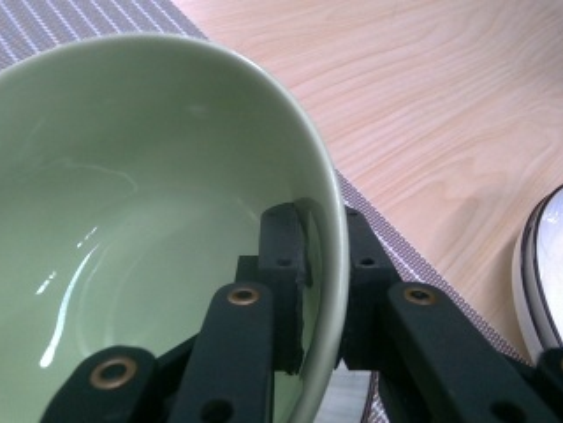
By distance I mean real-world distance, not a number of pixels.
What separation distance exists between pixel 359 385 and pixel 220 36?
23.9cm

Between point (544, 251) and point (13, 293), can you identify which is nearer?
point (13, 293)

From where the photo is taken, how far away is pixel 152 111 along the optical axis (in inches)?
4.45

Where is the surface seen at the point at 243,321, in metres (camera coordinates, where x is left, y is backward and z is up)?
(0.006, -0.062, -0.018)

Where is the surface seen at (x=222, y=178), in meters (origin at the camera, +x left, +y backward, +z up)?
(0.020, -0.131, 0.011)

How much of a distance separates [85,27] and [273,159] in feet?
0.68

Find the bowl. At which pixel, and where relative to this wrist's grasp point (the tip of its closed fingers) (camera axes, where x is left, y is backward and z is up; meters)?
(76, 203), offset (0.077, -0.013, 0.010)

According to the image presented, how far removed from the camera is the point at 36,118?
0.10 metres

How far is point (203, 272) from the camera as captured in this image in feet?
0.46

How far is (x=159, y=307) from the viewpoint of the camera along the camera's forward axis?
13.8 centimetres

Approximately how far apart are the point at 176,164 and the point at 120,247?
0.04 metres

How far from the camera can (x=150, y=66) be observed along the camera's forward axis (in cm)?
10.0

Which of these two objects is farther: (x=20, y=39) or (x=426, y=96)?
(x=426, y=96)

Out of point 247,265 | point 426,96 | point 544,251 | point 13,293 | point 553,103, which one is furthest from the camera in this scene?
point 553,103

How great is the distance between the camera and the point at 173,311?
0.14 meters

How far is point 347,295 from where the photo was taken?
0.242 feet

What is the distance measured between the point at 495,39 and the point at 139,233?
0.39 m

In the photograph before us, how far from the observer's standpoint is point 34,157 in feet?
0.34
